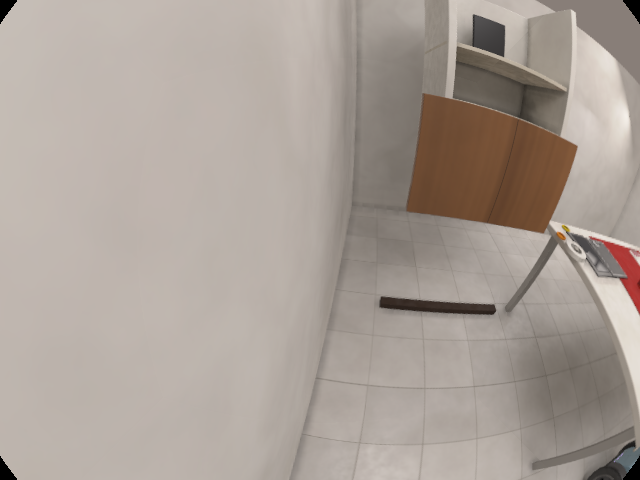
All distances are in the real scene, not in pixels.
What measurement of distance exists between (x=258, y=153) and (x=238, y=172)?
50 mm

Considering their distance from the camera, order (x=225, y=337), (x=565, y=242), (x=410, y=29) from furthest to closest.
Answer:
(x=410, y=29) → (x=565, y=242) → (x=225, y=337)

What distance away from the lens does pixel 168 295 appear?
0.453 ft

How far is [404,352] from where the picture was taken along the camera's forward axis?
1.173 metres

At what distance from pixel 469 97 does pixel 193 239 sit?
166.2 cm

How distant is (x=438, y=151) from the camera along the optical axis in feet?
2.611

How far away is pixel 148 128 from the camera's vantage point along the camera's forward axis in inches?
3.97

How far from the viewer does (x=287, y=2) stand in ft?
0.713

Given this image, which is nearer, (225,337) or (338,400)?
(225,337)

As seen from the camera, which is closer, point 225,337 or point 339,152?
point 225,337

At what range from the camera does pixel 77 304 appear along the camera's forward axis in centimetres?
6.6

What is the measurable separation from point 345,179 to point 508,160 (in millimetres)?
953

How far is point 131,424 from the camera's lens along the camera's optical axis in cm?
8.3

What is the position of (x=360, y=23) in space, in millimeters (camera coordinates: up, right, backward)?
(1801, 337, -1320)

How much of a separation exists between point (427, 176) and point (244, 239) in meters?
0.859

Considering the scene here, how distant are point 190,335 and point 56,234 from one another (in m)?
0.136

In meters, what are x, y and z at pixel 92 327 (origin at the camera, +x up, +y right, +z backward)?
(-0.046, -0.120, -0.074)

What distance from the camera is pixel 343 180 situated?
4.269 feet

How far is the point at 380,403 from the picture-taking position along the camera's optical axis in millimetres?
950

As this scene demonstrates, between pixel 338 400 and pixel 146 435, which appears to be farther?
pixel 338 400

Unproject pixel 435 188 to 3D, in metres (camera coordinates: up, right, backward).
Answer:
(0.220, 0.494, -0.895)

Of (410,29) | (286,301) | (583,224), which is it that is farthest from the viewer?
(583,224)

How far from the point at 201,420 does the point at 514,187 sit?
1.249 meters
